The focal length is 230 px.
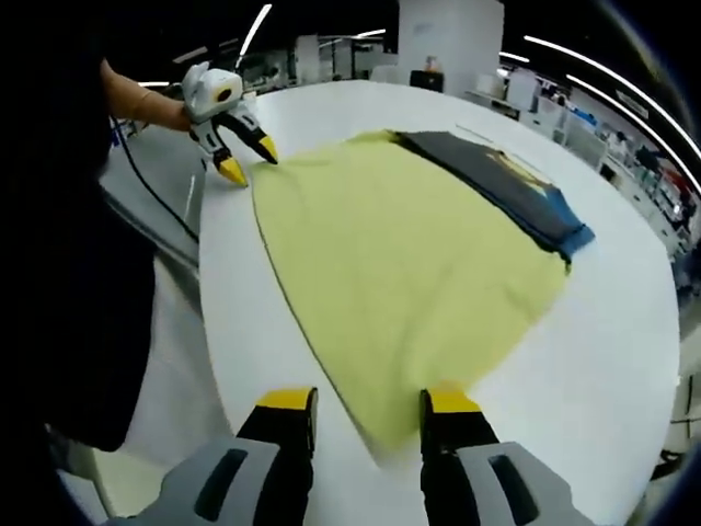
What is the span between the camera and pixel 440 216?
21.1 cm

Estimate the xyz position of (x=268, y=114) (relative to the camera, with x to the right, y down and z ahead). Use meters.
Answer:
(-0.307, -0.546, 0.560)

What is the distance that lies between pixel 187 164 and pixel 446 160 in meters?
0.423

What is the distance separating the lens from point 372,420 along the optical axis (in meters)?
0.110

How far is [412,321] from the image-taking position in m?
0.145

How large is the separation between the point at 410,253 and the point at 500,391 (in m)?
0.122

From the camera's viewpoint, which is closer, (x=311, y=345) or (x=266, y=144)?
(x=311, y=345)

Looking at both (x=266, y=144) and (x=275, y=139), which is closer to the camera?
(x=266, y=144)

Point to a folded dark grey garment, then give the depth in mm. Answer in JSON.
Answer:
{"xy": [505, 185], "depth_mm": 254}

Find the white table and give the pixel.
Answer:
(613,361)

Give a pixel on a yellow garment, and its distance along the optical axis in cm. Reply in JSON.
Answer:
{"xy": [393, 263], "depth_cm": 17.4}

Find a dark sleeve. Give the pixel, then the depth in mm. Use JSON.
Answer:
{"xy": [482, 175], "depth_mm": 264}

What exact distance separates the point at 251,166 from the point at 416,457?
0.394 metres

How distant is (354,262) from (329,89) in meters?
1.284

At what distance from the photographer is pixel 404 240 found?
189 millimetres

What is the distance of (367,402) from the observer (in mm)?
116

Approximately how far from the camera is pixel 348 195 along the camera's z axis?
231 millimetres

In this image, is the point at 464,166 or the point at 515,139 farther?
the point at 515,139

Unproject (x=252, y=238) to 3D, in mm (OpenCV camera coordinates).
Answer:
(-104, -42, 197)

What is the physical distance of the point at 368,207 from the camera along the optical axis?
0.713 ft

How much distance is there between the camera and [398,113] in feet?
1.590
